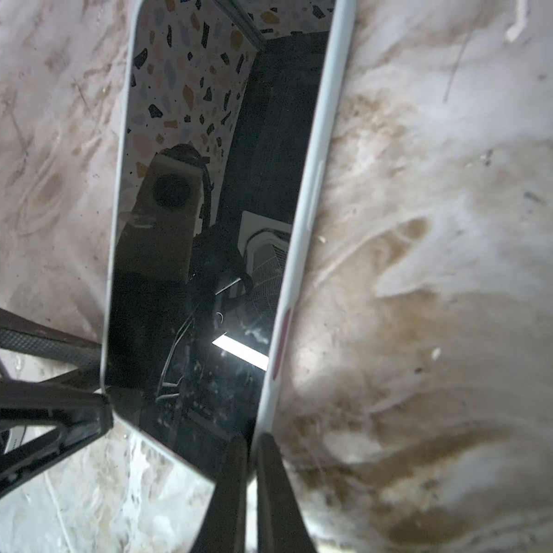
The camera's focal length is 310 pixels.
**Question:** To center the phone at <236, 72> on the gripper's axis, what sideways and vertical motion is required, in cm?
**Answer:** Left 0.4 centimeters / up 9.7 centimeters

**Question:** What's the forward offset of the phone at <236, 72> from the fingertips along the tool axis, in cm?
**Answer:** Approximately 5.4 centimeters

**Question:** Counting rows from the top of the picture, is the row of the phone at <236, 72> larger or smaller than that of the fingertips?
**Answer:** Smaller

